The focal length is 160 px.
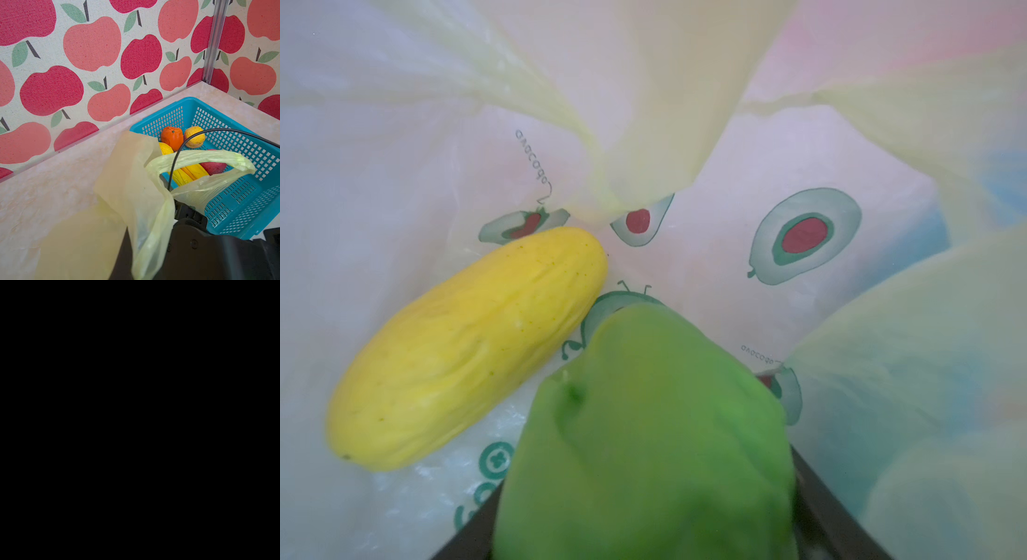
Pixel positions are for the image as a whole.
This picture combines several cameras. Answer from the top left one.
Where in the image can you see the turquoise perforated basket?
[267, 194]

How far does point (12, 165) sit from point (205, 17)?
91.4 centimetres

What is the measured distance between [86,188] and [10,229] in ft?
0.692

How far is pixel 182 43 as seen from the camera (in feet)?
2.161

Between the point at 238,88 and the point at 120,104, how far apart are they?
0.546 m

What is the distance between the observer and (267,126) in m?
0.562

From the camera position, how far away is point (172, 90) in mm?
773

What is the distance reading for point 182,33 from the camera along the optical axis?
0.631 meters

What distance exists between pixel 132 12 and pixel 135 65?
6.03 inches

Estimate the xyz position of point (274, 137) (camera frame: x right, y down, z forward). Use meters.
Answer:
(0.444, -0.009, 0.531)

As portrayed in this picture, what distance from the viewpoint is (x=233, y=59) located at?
0.693 meters

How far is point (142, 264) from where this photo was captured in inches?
2.82

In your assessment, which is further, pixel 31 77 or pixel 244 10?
pixel 244 10

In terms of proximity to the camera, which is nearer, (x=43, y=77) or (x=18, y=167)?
(x=43, y=77)

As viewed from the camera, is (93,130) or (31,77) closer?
(31,77)

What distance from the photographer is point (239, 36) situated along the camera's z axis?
0.632m

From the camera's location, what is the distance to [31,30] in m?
0.390

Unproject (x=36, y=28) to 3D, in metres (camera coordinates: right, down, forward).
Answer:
(-0.268, -0.270, 0.392)
